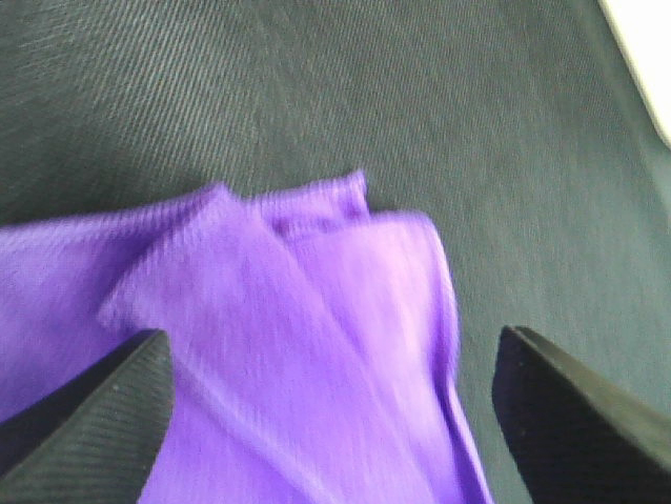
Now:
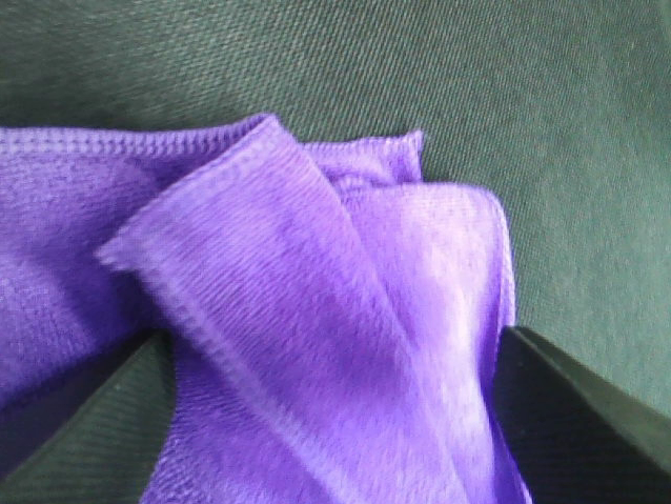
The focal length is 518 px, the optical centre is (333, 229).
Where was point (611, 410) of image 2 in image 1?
on the gripper
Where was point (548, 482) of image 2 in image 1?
on the gripper
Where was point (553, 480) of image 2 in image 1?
on the gripper
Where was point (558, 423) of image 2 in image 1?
on the gripper
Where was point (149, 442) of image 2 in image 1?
on the gripper
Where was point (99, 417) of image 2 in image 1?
on the gripper
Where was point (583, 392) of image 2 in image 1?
on the gripper
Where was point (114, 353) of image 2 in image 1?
on the gripper
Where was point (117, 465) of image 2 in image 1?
on the gripper
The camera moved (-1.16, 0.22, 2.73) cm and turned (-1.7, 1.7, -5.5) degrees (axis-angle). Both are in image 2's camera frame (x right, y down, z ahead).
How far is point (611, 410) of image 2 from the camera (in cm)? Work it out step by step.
Same point in image 1: it moves with the camera, so can't triangulate
Depth by eye ≈ 8.2 cm
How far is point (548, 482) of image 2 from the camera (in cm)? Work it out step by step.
Same point in image 1: it moves with the camera, so can't triangulate
Depth by eye ≈ 9.7 cm
